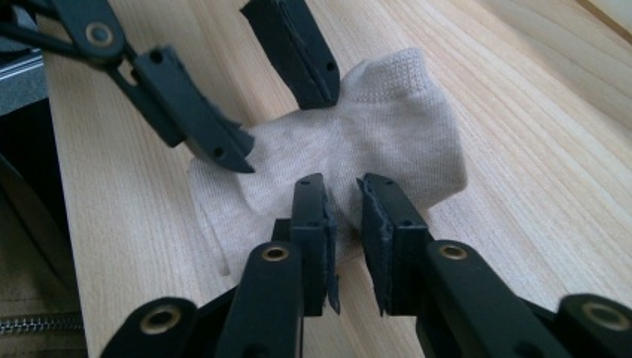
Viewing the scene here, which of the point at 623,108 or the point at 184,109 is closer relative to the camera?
the point at 184,109

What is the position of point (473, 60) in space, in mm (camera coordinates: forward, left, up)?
(155, -76, 57)

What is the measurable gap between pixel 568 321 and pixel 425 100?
60 mm

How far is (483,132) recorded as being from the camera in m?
0.14

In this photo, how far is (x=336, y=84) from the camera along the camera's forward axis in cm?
10.5

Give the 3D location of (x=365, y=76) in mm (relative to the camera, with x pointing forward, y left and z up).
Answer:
(98, -15, 31)

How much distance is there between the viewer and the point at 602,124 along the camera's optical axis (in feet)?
0.45

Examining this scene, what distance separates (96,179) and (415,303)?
0.455ft

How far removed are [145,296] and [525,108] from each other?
0.569ft

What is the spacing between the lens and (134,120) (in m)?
0.15

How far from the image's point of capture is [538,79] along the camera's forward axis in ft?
0.49

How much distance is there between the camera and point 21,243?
6.83 inches

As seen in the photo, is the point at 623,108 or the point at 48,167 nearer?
the point at 623,108

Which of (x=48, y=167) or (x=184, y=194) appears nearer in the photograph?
(x=184, y=194)

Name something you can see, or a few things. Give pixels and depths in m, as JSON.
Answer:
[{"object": "small beige sock", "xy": [358, 149], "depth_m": 0.095}]

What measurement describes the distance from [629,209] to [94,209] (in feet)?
0.69

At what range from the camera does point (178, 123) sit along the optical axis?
0.275ft

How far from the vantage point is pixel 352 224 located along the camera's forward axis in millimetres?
93
